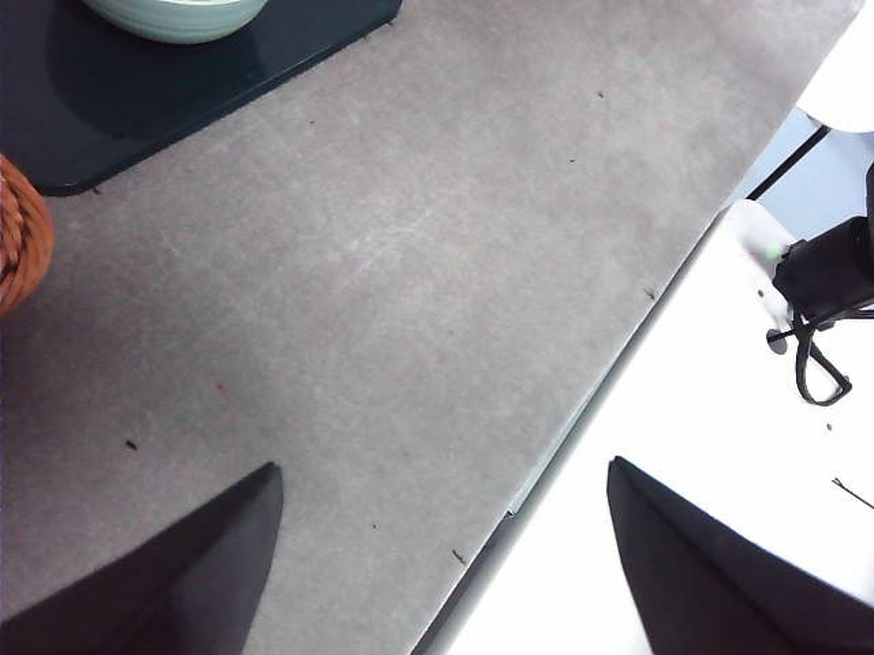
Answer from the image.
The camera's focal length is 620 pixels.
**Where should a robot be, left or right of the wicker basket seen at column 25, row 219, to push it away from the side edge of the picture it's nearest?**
left

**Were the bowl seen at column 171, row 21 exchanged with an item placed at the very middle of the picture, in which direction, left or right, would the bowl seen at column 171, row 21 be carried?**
right

